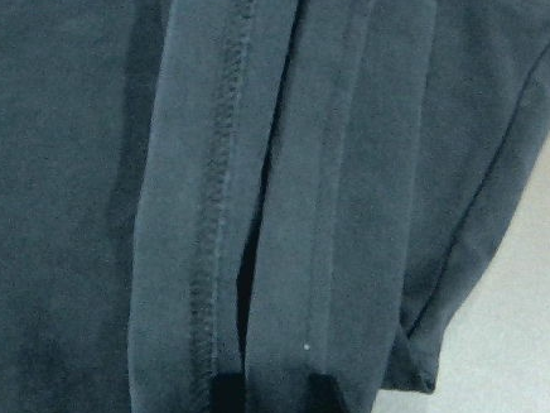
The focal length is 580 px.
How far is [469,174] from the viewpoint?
188 millimetres

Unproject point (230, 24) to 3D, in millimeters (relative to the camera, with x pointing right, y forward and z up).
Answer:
(-12, 158, 50)

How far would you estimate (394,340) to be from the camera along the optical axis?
0.573 feet

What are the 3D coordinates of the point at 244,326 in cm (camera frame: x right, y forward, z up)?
(-0.8, 15.4, -3.2)

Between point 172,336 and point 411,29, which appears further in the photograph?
point 411,29

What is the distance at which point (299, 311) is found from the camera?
0.508 ft

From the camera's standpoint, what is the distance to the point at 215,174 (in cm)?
15.3

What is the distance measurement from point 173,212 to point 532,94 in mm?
123

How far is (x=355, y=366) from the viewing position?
164 mm

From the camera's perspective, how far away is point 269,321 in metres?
0.15

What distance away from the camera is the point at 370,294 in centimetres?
16.7

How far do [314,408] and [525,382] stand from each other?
0.09m

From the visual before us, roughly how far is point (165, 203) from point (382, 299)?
6.7cm

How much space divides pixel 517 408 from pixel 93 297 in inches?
5.23

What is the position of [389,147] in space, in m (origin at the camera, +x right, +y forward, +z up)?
(0.034, 0.176, 0.018)

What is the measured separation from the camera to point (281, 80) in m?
0.17

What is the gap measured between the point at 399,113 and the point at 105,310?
0.344 feet

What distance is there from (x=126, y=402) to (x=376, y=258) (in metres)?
0.08

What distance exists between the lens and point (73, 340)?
0.536ft

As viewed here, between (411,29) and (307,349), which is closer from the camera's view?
(307,349)

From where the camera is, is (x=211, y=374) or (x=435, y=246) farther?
(x=435, y=246)
